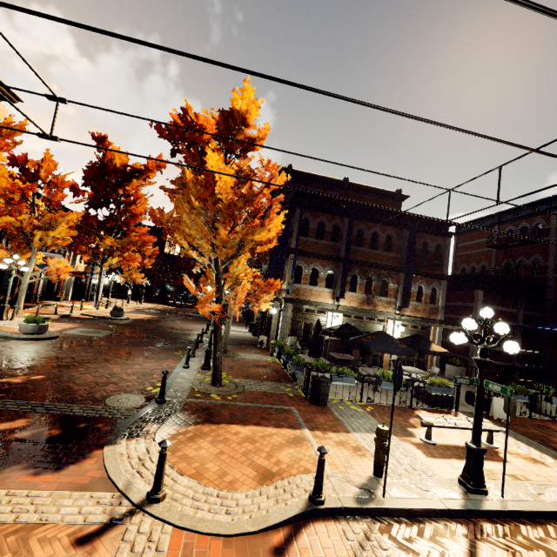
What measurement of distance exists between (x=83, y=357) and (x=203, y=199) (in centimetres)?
851

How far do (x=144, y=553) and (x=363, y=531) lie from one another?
3157 mm

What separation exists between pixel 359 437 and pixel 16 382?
973 centimetres

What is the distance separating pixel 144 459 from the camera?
526 centimetres

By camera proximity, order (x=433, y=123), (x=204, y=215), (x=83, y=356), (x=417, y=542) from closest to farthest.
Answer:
(x=433, y=123) → (x=417, y=542) → (x=204, y=215) → (x=83, y=356)

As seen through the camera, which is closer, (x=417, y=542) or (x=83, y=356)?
(x=417, y=542)

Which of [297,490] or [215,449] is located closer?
[297,490]

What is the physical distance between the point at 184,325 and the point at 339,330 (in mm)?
16107

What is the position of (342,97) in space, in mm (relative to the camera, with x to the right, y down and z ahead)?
(526, -1486, 2291)

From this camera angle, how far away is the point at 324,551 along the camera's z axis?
12.7 ft

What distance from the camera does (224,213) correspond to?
8375 mm

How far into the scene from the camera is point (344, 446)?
670cm

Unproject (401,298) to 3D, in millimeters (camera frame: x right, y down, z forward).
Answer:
(7586, 1206, 17156)

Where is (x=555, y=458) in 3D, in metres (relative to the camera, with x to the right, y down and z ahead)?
(7.67, 4.98, 7.71)

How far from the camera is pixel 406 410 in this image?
33.0 ft

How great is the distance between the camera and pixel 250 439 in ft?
20.9

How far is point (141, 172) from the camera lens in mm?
28781

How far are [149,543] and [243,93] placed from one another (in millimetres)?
11332

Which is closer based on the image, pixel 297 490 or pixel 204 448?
pixel 297 490

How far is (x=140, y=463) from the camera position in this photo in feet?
16.9

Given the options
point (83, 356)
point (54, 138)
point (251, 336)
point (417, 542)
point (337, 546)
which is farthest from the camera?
point (251, 336)

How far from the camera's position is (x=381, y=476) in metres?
5.58

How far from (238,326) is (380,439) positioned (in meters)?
24.1
